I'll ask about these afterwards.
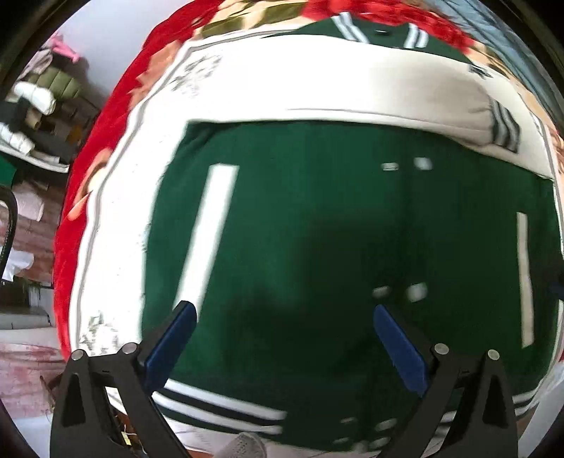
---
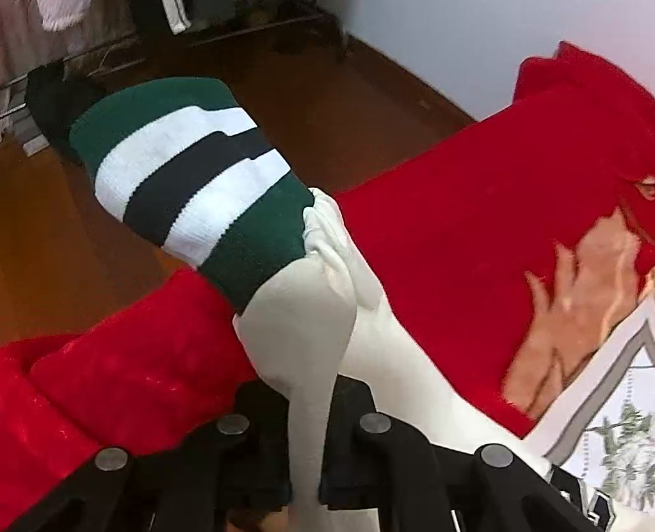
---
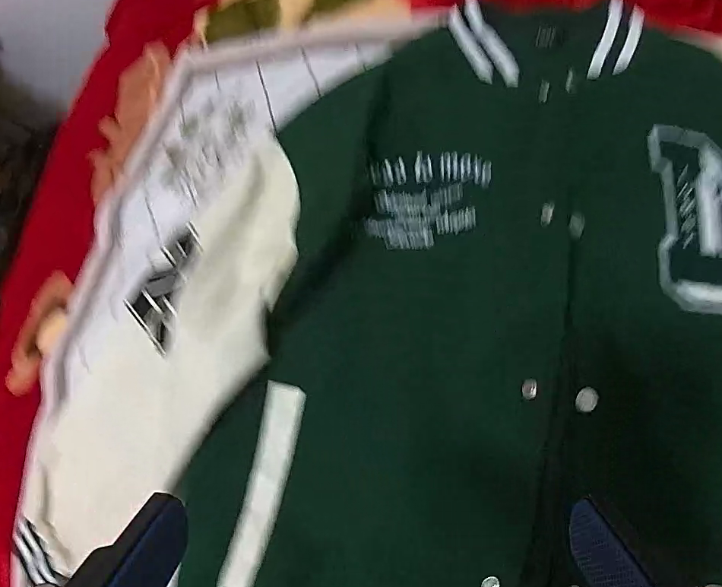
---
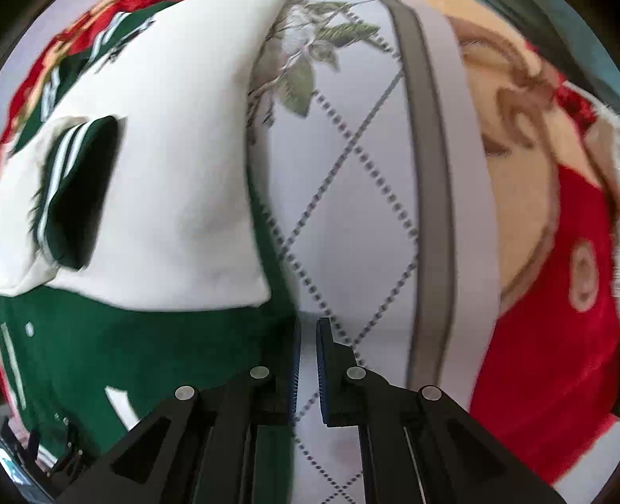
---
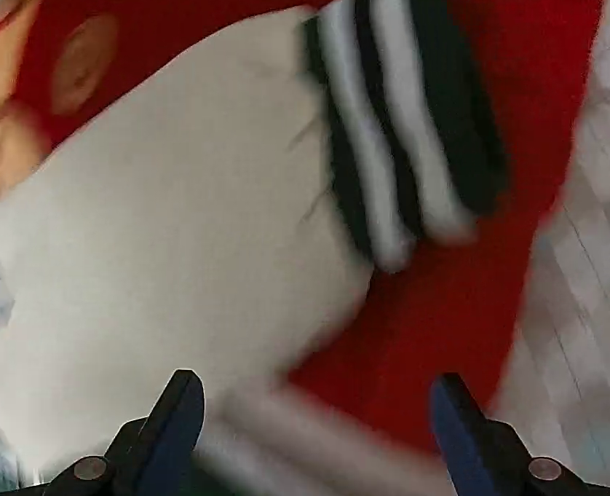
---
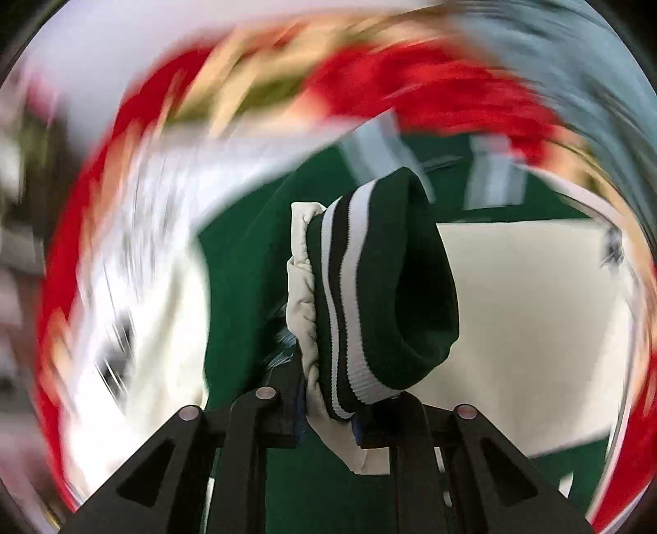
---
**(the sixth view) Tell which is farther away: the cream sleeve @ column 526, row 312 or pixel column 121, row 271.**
That would be pixel column 121, row 271.

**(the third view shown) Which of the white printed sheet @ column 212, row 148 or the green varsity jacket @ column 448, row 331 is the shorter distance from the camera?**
Going with the green varsity jacket.

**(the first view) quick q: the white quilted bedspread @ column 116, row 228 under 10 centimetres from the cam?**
no

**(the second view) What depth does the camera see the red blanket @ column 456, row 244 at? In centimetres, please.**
28.0 centimetres from the camera.

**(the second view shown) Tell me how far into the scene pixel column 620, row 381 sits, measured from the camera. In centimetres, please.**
About 24.7 centimetres from the camera.

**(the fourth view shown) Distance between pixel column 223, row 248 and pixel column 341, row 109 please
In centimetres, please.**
Somewhere around 9.0 centimetres.

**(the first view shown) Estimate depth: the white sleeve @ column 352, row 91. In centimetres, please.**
Roughly 19.6 centimetres.

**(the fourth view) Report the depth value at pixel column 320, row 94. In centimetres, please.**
It's roughly 10.5 centimetres from the lens.

